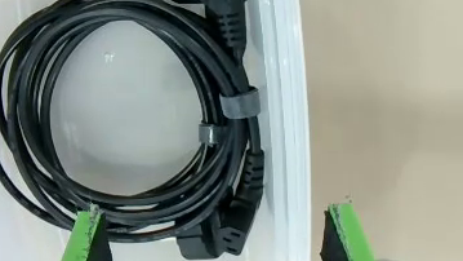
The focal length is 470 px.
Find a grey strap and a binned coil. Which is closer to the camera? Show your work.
Grey strap: pixel (237, 102), depth ≈ 24.8 cm
Binned coil: pixel (13, 100), depth ≈ 27.6 cm
Comparison: 24.8 < 27.6
Closer: grey strap
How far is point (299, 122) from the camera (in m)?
0.203
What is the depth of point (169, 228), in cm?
28.1
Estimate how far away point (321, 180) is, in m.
0.323
